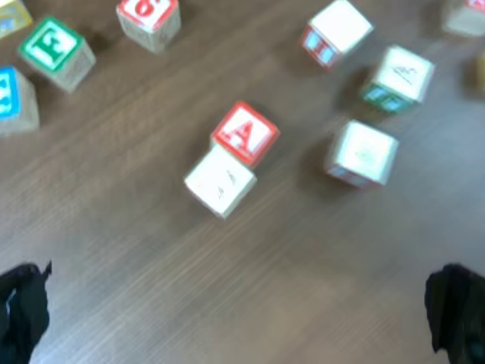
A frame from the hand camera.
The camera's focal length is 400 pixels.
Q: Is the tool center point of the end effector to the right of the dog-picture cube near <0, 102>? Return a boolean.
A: True
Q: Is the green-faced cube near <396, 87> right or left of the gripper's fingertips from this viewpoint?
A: Right.
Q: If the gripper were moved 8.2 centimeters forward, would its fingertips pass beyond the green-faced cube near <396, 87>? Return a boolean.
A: False
